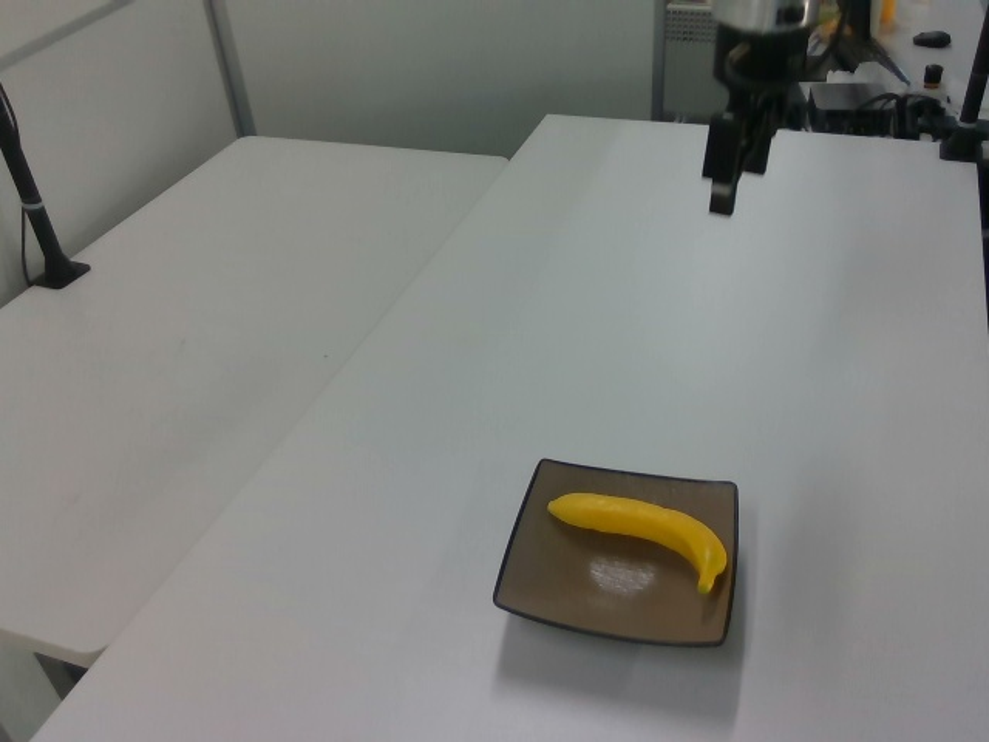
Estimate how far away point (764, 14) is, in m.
0.758
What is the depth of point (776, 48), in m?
0.780
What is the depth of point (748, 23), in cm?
76.7
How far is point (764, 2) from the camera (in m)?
0.752
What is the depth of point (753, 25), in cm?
76.6
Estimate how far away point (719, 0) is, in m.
0.784
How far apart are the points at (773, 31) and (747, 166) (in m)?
0.175
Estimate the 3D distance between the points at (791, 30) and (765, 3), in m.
0.044
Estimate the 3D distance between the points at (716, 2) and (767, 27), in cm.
5.5
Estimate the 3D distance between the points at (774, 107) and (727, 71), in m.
0.068
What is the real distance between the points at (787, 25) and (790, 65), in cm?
4.1
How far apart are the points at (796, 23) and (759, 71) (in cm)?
4.7
